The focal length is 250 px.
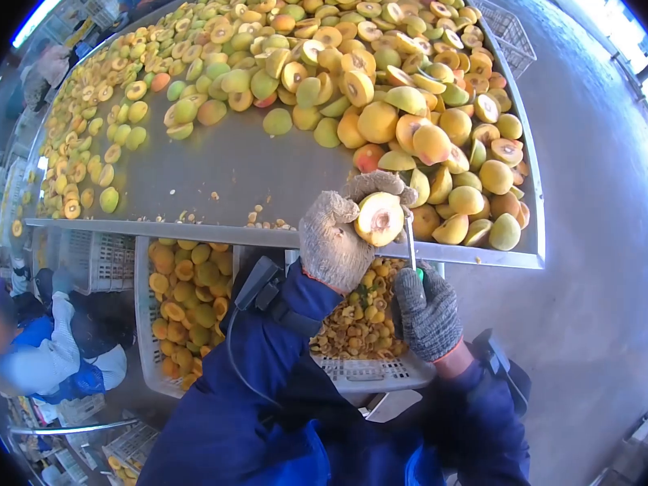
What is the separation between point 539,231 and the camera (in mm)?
340

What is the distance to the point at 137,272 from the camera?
57.4cm

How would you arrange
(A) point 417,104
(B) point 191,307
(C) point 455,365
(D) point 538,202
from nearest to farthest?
(C) point 455,365
(A) point 417,104
(D) point 538,202
(B) point 191,307

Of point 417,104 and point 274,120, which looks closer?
point 417,104

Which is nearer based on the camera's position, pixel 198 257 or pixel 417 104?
pixel 417 104

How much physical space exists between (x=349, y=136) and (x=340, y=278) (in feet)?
0.84

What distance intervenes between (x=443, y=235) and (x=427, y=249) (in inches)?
1.60

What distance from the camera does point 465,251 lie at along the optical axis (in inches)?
13.70

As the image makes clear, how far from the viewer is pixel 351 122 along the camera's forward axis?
1.258ft

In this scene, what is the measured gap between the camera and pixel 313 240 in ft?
0.82

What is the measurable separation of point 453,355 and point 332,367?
1.520ft

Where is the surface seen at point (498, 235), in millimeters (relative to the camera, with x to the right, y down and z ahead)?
(277, -14, 328)

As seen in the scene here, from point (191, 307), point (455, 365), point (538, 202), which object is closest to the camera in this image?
point (455, 365)

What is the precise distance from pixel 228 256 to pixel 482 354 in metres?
0.59

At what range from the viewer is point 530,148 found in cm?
35.9

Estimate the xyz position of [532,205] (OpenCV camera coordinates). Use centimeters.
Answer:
(39.7, -7.7, 35.0)

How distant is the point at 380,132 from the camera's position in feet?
1.15

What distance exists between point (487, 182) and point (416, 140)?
0.16 meters

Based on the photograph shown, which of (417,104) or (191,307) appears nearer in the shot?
(417,104)

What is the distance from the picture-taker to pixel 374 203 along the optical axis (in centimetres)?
26.2

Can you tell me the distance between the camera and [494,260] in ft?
1.12

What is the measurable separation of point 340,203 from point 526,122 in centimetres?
49.4

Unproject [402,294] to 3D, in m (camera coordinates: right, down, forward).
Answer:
(0.082, 0.054, 0.250)
